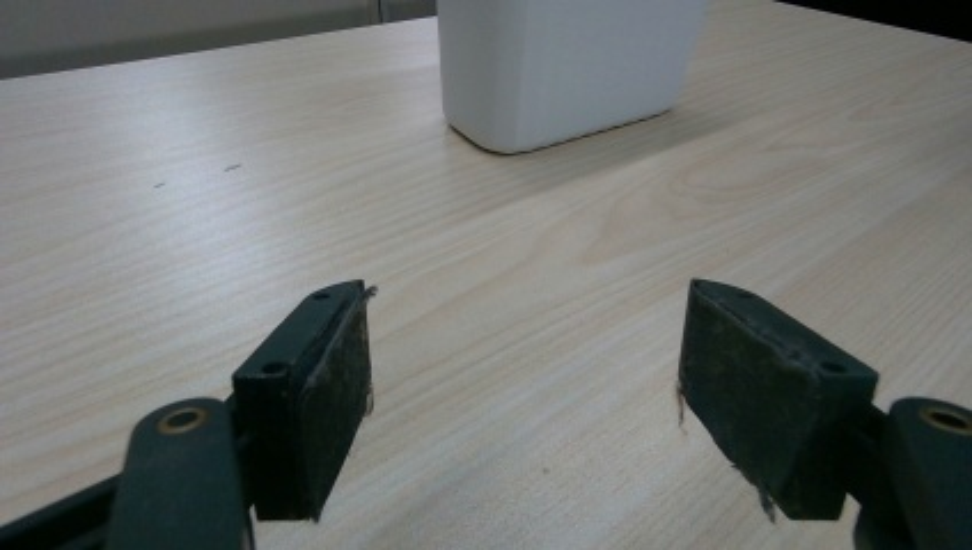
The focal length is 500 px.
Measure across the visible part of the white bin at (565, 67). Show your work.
Actual span ~ 13.9 cm
Edges: (443, 76), (682, 76)
Span in pixels = 682 - 443 = 239 px
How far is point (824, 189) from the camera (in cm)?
24.8
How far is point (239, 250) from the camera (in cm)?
19.4
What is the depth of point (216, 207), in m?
0.22
